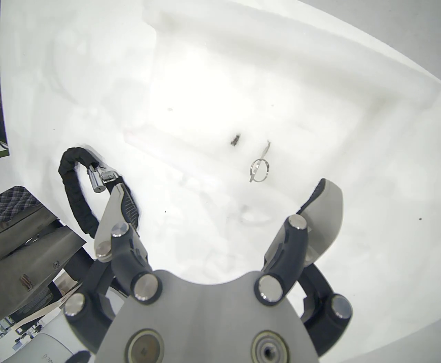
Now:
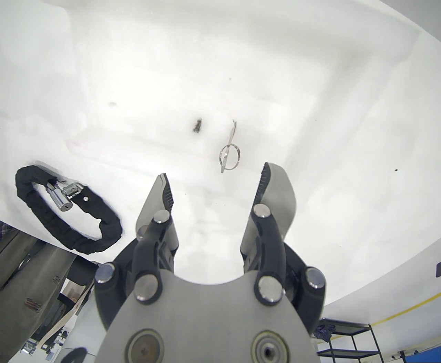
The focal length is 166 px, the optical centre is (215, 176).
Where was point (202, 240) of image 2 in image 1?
[212, 252]
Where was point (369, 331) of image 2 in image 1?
out of view
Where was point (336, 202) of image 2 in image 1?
[355, 239]
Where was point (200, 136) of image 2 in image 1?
[235, 149]
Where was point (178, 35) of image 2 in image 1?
[237, 65]
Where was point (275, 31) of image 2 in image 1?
[317, 73]
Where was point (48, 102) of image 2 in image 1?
[115, 98]
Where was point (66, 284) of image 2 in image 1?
[60, 274]
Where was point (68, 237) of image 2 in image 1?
[86, 221]
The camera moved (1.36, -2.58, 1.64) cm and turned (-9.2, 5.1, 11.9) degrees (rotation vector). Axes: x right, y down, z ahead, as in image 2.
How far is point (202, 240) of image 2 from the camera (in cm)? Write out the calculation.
Same point in image 1: (212, 252)
Lens distortion: small
Corrected for the turn = (212, 252) rotated by (9.2, -5.1, -11.9) degrees = (210, 223)
Shift in y = 223 − 240 = -17 px
Pixels from centre = 223 − 176 = 47 px
Depth = (focal length × move down − pixels from centre × move ahead) ÷ shift = (166 × (-2.58) − 47 × 1.64) ÷ (-17) = (-428.28 − 77.08) ÷ (-17) = -505.36 ÷ (-17) = 29.7 cm
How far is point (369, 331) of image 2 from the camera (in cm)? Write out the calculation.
Same point in image 1: out of view, so can't triangulate
Depth ≈ 208.3 cm
